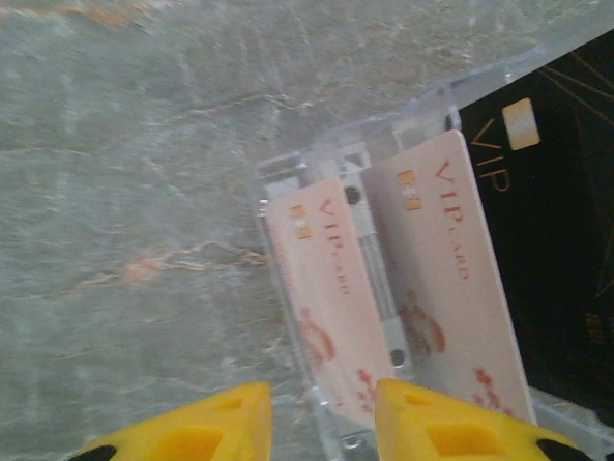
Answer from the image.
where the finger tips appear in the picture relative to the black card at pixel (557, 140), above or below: below
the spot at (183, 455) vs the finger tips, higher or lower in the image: lower
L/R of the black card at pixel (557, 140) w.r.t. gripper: right
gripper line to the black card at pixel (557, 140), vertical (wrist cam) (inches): 2.1 up
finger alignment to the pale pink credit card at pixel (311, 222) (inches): 0.1 left, then 0.9 up
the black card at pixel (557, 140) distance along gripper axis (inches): 0.9
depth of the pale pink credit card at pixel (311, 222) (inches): 5.2
